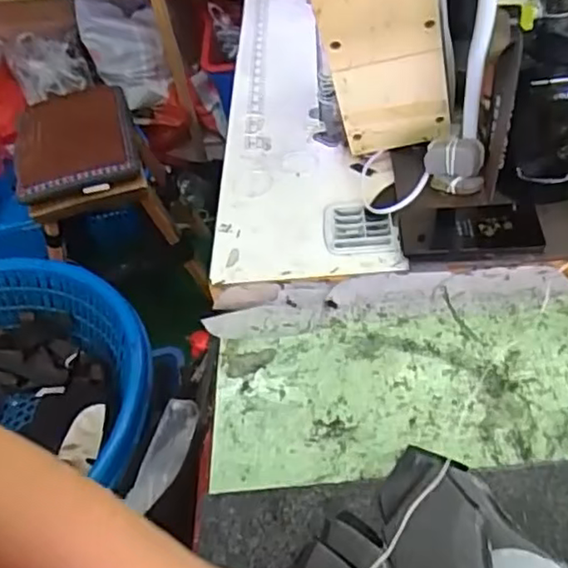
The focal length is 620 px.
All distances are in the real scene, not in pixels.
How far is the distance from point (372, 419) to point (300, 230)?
0.245 meters

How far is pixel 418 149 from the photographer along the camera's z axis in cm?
77.2

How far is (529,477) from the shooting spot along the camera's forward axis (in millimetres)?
498

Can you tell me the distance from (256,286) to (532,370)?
0.303 metres

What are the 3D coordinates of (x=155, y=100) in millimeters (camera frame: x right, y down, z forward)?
(-383, -573, 1954)

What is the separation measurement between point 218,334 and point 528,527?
35.8 cm

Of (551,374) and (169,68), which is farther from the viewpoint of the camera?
(169,68)

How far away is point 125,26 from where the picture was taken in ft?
6.098

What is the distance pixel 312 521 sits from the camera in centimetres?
50.5

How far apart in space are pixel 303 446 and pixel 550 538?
22.3 cm

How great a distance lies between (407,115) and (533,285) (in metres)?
0.254

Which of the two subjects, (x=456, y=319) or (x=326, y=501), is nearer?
(x=326, y=501)

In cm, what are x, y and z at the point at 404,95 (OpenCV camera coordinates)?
(14.7, -22.6, 71.7)

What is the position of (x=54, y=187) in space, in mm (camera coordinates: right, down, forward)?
(-446, -195, 1283)

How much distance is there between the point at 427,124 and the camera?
74.2 centimetres

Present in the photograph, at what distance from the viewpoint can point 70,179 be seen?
128.1 cm

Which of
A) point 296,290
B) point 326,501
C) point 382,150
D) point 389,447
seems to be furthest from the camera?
point 382,150

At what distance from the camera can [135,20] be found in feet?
6.146

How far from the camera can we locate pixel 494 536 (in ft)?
1.520

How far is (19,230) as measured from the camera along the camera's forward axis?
173.1 cm

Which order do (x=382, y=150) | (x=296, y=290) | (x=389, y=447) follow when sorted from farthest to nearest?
(x=382, y=150)
(x=296, y=290)
(x=389, y=447)

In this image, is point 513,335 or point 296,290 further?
point 296,290

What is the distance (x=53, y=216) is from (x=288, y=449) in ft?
2.972
